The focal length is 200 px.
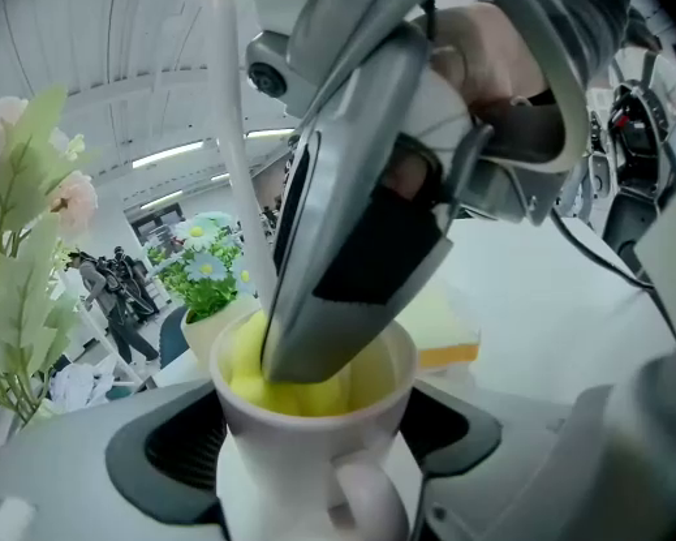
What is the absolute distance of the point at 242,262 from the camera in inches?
6.62

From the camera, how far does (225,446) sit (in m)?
0.11

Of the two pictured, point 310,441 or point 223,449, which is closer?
point 310,441

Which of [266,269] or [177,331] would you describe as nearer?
[266,269]

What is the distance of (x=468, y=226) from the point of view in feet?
1.34

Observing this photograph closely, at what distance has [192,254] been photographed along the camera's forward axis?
0.14m

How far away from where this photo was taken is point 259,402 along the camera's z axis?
58mm

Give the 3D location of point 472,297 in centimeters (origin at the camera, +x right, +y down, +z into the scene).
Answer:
(15.6, 3.0, 20.7)

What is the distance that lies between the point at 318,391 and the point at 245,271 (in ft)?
0.44

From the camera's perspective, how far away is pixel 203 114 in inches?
88.14

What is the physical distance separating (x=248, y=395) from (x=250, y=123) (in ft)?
15.39

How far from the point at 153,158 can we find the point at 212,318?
363.8 cm

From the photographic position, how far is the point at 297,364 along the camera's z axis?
0.07m

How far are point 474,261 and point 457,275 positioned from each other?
5.1cm

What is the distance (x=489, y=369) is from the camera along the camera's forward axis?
0.413 ft

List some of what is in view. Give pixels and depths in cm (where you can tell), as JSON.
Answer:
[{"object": "yellow sponge", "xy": [444, 325], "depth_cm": 14.2}, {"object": "white mug", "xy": [309, 476]}]

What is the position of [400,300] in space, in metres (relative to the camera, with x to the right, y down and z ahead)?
(0.019, 0.009, 0.058)

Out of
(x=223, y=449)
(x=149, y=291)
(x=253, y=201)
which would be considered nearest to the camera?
(x=253, y=201)
